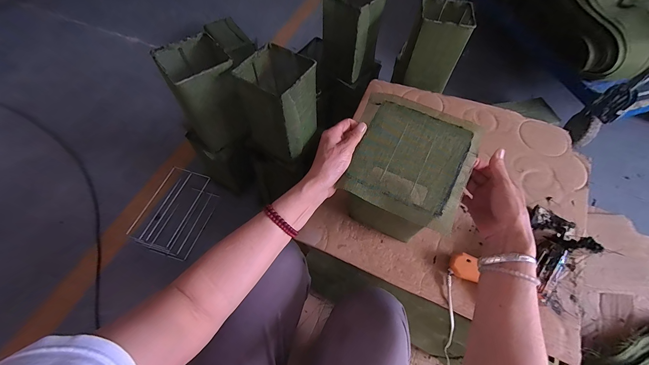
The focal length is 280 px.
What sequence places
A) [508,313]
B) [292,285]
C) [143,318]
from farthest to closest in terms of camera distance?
[292,285] → [508,313] → [143,318]

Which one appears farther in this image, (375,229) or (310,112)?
(310,112)

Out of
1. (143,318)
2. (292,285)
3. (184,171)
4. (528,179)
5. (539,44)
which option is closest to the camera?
(143,318)

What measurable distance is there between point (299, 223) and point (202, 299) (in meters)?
0.151

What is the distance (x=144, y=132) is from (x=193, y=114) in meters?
0.820

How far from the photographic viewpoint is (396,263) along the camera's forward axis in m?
0.570

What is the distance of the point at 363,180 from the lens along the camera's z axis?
388 millimetres

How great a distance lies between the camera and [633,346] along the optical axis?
720 mm

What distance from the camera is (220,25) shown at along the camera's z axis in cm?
132.3

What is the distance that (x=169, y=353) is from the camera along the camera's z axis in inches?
10.79

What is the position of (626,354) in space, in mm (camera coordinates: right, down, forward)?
(771, 439, 707)

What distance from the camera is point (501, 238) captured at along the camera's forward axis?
355 millimetres

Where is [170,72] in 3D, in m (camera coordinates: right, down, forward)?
(-0.381, -0.272, 0.687)

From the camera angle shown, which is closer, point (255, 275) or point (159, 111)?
point (255, 275)

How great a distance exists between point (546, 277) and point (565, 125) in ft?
3.252

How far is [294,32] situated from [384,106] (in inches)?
52.98

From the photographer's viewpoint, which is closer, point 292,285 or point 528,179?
point 292,285

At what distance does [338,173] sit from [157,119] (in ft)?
4.216

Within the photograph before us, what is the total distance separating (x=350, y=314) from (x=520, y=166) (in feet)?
1.890

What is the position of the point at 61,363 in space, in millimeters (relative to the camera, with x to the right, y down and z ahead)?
(-195, 135, 206)

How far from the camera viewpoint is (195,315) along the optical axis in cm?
31.6

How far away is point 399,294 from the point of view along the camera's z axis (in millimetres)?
580

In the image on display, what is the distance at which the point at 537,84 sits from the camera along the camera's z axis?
1236 millimetres
